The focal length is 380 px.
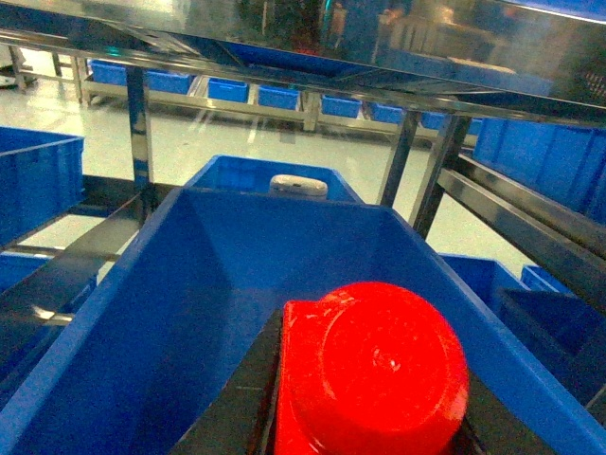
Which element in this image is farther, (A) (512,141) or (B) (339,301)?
(A) (512,141)

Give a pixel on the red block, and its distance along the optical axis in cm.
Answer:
[369, 370], 6.3 cm

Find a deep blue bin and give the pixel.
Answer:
[189,304]

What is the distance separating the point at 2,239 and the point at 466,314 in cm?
81.2

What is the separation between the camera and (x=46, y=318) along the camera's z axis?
58.1 cm

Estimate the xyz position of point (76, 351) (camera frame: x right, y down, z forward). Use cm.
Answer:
(-15.0, 7.4, 24.2)

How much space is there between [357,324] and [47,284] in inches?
25.71

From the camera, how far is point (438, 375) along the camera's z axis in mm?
63

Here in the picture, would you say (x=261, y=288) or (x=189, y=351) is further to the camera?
(x=261, y=288)

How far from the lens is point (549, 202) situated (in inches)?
25.39

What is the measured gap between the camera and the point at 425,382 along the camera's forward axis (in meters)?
0.062

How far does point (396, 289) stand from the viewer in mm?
74

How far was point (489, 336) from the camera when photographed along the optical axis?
339 mm

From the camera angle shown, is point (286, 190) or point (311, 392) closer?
point (311, 392)

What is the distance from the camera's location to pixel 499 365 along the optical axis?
12.68 inches

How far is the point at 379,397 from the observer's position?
61 millimetres

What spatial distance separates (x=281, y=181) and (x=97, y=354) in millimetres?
640

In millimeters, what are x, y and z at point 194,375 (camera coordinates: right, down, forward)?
(-142, 173, 465)

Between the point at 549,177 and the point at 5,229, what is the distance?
1093mm
